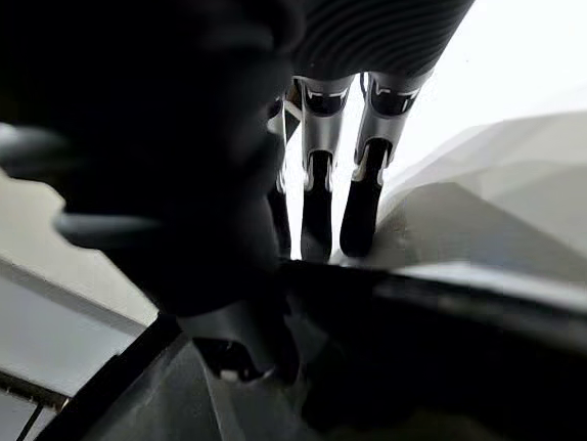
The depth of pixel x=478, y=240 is 9.4 cm.
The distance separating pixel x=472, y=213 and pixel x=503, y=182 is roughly 1.3 cm.
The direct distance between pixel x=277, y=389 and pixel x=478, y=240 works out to 7.4 cm.
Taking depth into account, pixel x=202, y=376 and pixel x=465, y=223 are 9.4 cm apart.
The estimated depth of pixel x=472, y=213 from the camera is 9.8 cm.
